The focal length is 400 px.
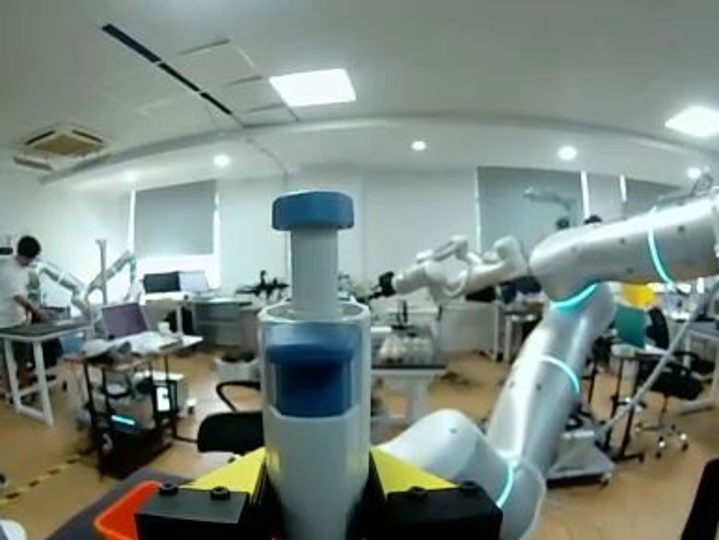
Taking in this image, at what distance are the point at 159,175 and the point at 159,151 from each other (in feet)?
3.669

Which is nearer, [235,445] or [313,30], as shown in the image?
[235,445]

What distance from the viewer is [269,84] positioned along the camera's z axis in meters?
2.842

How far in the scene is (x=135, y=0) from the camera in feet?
4.817

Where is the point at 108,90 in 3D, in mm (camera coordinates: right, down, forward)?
(-1860, -1447, 2371)

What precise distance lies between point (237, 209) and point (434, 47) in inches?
150.60

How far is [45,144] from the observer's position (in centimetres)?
296.6

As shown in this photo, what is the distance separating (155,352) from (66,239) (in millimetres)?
4076

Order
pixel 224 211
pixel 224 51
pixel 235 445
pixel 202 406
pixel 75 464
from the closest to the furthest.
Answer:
pixel 235 445 < pixel 75 464 < pixel 224 51 < pixel 202 406 < pixel 224 211

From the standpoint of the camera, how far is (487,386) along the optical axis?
3672 millimetres

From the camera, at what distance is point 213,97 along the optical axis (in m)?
2.942

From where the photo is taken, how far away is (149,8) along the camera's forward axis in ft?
5.164

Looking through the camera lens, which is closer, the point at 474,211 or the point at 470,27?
the point at 470,27

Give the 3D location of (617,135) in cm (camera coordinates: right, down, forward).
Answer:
(277.4, -148.1, 339.7)

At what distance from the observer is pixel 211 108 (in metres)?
3.171

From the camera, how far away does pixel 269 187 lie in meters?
5.362

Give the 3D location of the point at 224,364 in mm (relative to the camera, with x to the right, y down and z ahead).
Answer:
(-1319, 920, 3654)

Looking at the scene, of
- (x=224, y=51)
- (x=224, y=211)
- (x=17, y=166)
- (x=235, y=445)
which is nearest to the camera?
(x=235, y=445)

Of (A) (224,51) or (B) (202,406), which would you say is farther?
(B) (202,406)

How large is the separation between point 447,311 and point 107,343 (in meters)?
4.170

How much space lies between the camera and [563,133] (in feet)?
11.599

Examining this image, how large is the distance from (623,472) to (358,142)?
390.1 centimetres

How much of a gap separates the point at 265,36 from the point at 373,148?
96.25 inches
